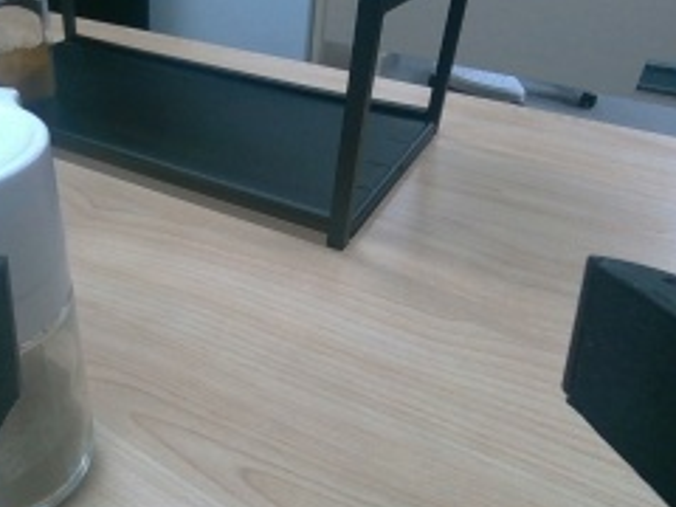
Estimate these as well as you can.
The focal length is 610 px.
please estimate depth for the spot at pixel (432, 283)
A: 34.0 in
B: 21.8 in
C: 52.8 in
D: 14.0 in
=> D
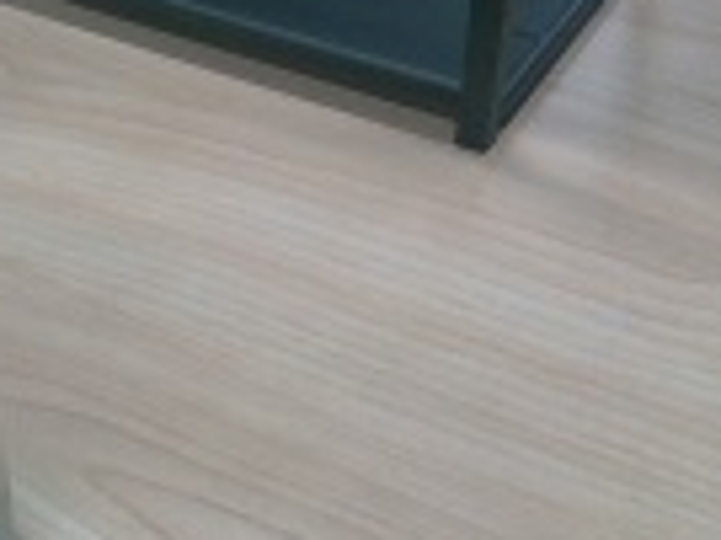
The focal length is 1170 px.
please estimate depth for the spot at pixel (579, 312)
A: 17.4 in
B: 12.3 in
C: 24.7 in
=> B
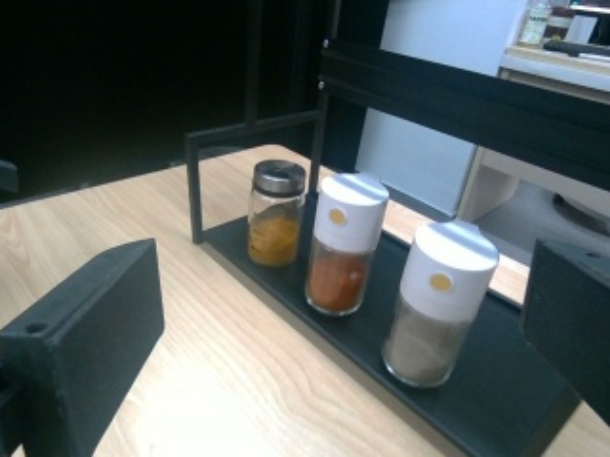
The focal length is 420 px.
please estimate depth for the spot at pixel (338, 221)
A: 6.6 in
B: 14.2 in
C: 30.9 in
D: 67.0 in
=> B
